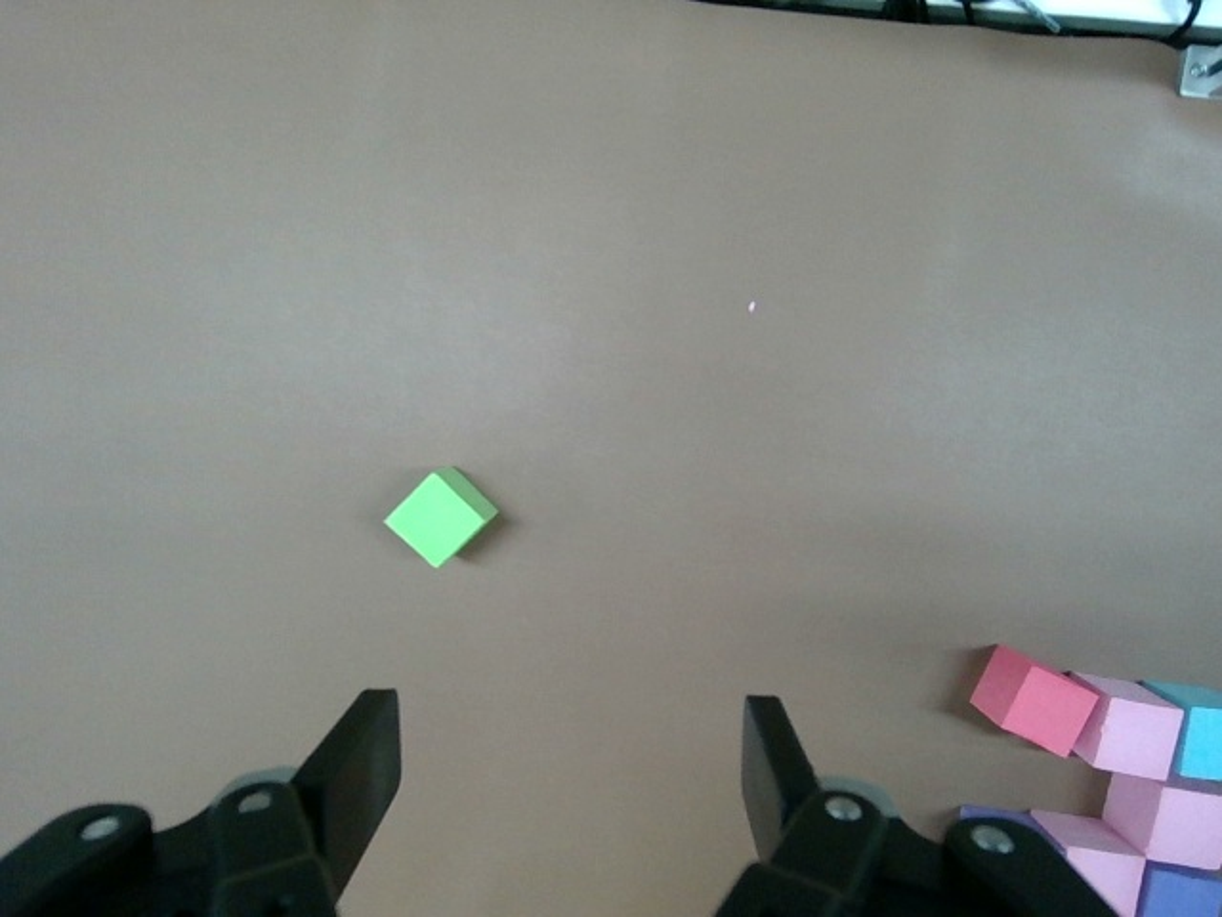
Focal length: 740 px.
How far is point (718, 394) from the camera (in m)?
0.659
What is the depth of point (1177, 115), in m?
0.625
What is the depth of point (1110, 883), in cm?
62.0
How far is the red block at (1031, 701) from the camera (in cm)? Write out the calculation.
Real span ≈ 6.3 cm
Edges: (1015, 735), (1050, 666)
Span in the image = sqrt((1050 - 1015)^2 + (735 - 666)^2) = 77 px
Distance from the camera = focal length * real span / span in the image = 740 * 6.3 / 77 = 60.5 cm
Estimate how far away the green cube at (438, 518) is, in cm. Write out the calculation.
Real span ≈ 7.2 cm
Edges: (412, 545), (472, 485)
Span in the image = sqrt((472 - 412)^2 + (545 - 485)^2) = 85 px
Distance from the camera = focal length * real span / span in the image = 740 * 7.2 / 85 = 62.7 cm
